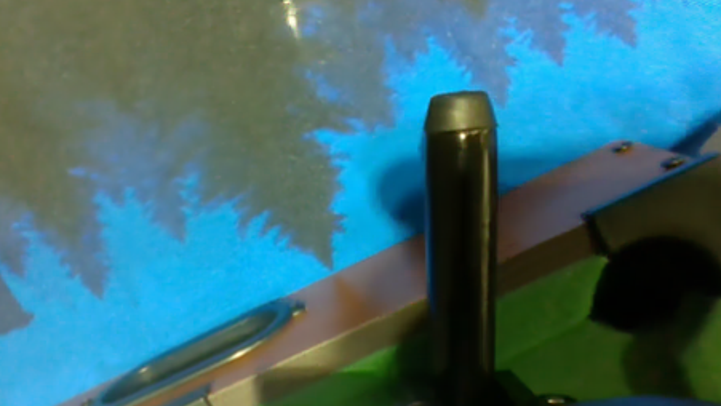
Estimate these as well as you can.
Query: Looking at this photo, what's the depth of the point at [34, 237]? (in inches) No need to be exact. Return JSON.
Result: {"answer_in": 11}
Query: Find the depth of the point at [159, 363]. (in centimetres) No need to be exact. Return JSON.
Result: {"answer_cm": 27}
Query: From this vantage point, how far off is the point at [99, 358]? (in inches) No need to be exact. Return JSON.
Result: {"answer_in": 11}
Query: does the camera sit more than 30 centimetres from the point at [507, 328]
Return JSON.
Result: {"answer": false}
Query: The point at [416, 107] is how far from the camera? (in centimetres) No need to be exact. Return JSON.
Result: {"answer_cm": 27}
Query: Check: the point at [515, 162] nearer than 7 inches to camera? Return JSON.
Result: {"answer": false}
